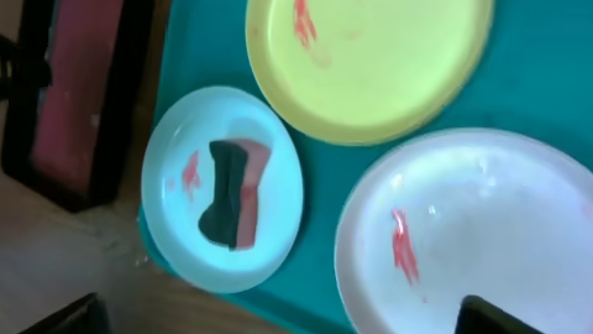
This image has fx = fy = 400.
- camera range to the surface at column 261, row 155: 34.7 centimeters
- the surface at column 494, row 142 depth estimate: 26.2 centimeters
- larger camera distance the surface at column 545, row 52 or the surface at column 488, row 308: the surface at column 545, row 52
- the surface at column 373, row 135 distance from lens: 29.2 centimeters
